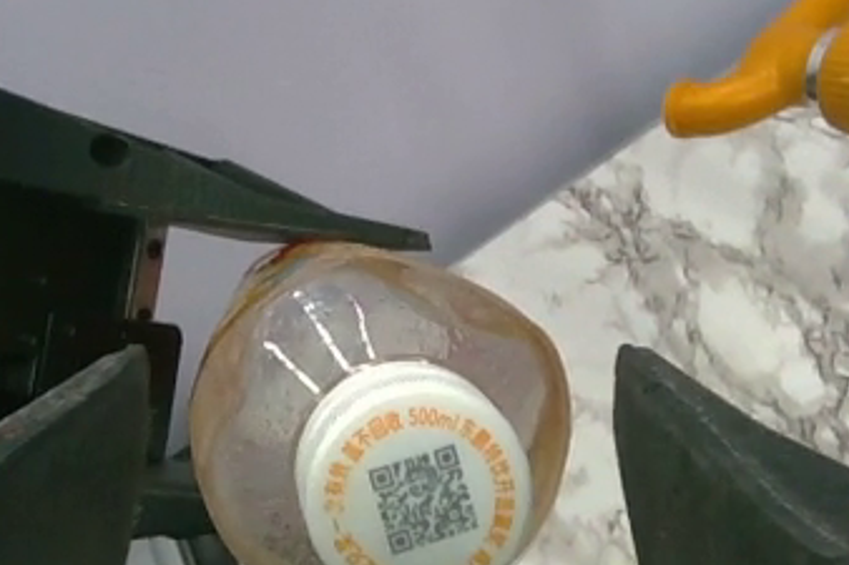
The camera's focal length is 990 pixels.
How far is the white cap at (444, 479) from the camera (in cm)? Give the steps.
Physical size ~ 3.6 cm
Opposite edges: (300, 504), (528, 466)
Size in the image = sqrt((528 - 300)**2 + (504 - 466)**2) = 231 px
Distance from the camera = focal length * physical size / size in the image = 990 * 3.6 / 231 = 15.4 cm
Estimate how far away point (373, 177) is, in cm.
72.2
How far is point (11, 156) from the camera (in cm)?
21.6
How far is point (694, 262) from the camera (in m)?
0.666
